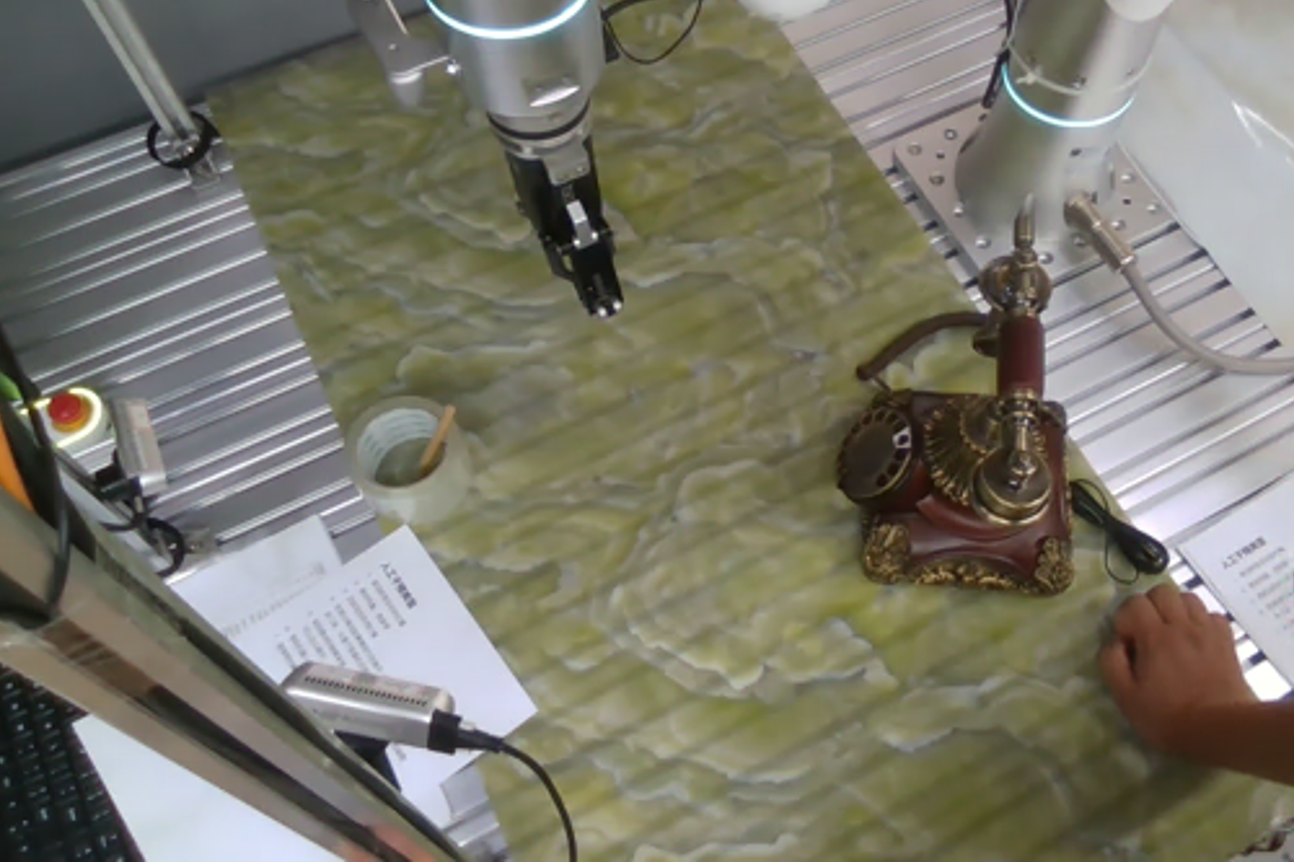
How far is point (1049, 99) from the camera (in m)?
1.069
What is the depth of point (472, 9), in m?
0.668
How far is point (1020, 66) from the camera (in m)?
1.069
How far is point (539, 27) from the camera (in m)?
0.690
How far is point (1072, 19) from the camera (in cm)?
98.9
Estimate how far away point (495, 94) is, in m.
0.730
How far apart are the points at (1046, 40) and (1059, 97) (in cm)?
5.8
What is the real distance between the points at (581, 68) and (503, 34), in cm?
6.3
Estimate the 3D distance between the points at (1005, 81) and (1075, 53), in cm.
10.2
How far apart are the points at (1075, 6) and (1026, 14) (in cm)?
6.5
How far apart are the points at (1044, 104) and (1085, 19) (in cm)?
10.7
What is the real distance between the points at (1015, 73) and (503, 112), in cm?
52.7
